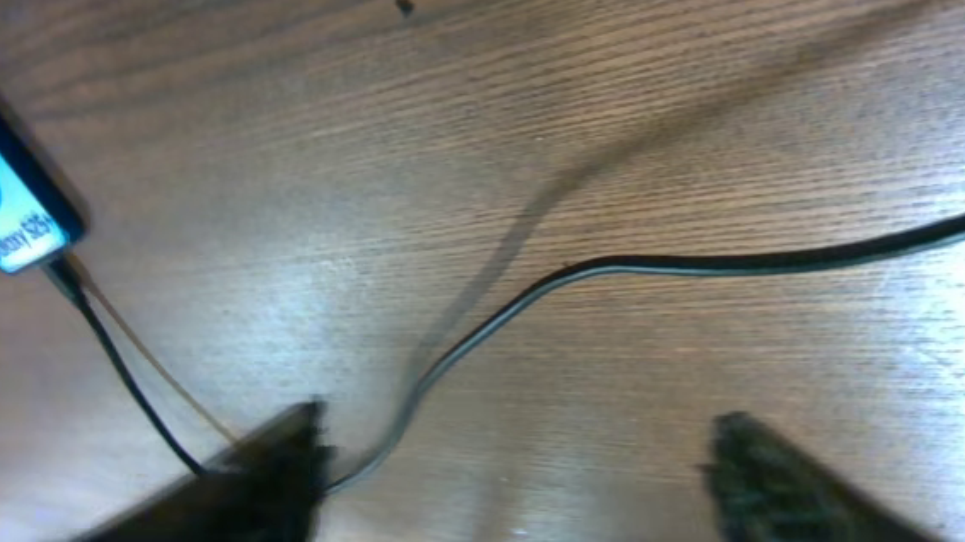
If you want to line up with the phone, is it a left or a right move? left
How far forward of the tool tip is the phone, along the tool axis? 14.7cm
